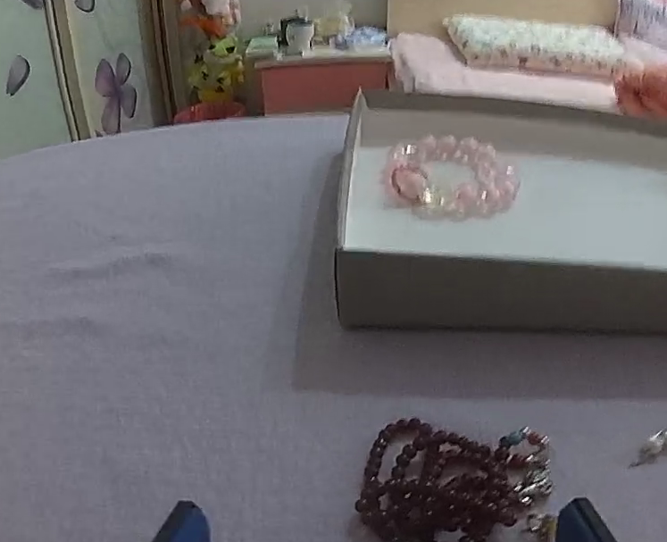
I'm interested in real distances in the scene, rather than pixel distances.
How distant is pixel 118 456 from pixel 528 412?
0.461 feet

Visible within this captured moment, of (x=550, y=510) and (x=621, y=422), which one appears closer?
(x=550, y=510)

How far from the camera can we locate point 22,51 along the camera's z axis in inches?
42.62

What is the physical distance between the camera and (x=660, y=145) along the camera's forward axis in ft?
1.15

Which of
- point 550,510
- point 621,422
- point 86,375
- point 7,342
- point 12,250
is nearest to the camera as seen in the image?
point 550,510

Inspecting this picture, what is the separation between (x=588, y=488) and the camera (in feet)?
0.48

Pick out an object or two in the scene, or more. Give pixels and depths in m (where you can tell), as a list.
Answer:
- grey tray (611, 311): 0.195 m
- dark red bead necklace (441, 494)
- pink bead bracelet (452, 179)

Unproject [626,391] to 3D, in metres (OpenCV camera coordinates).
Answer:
(0.108, 0.041, 0.178)

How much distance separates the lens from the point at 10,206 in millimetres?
343

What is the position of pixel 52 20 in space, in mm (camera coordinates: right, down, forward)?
(-737, -685, 1197)

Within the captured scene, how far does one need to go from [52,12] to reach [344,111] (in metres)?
1.09

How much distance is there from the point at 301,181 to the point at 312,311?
123mm

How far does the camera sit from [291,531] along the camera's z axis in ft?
0.47

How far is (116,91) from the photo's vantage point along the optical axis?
1.63 meters

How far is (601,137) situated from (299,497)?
33.1 cm

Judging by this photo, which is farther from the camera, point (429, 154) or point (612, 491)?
point (429, 154)

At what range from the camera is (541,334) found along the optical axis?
0.21 metres

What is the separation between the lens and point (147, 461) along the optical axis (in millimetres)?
165
